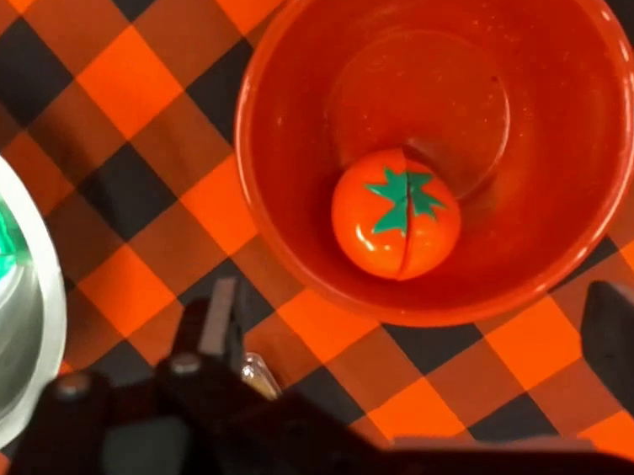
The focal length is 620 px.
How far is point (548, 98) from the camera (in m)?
0.284
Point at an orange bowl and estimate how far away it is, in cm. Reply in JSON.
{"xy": [445, 50], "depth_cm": 29.4}
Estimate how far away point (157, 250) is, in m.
0.339
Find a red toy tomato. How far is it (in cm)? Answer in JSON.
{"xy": [396, 221], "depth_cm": 27.0}
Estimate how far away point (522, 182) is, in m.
0.300
